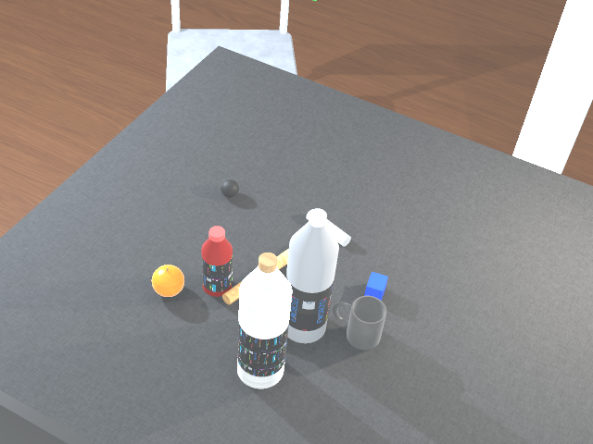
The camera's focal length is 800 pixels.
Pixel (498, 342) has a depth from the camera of 1.57 m.
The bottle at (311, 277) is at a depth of 1.40 m.
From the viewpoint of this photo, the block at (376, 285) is 1.60 m away.
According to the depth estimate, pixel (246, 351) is 1.39 m from the camera.
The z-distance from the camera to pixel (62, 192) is 1.77 m.
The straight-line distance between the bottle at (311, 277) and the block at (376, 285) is 0.25 m.
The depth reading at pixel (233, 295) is 1.58 m.
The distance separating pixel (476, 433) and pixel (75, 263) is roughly 0.86 m.
